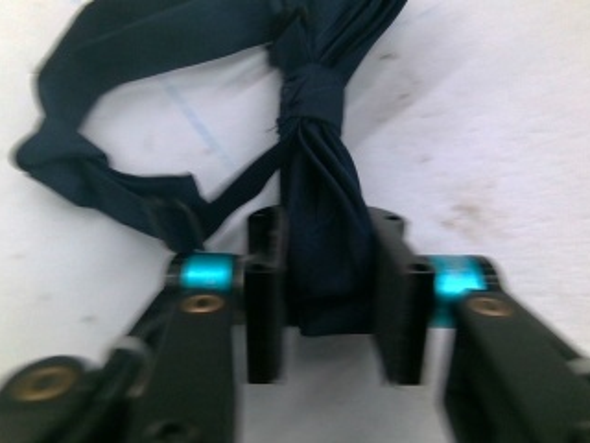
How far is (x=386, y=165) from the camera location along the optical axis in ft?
0.395

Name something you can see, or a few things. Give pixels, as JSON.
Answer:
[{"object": "bow tie", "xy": [312, 93]}]

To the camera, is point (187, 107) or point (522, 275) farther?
point (187, 107)

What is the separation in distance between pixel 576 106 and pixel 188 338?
0.415ft

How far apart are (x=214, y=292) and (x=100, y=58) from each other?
0.268 ft

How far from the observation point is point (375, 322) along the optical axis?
0.086m

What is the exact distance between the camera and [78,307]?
119mm

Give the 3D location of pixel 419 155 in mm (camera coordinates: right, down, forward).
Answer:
(37, -20, 120)

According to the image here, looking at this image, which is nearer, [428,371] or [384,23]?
[428,371]

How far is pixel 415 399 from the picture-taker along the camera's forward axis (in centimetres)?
10.5

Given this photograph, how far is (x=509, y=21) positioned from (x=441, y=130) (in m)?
0.043

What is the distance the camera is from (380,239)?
83 millimetres

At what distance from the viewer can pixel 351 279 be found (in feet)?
0.280

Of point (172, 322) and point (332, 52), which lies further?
point (332, 52)

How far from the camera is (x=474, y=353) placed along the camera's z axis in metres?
0.063

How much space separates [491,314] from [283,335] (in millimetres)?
39

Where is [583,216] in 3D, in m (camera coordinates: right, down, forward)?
(0.080, -0.001, 0.112)

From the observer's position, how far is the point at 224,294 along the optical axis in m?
0.072
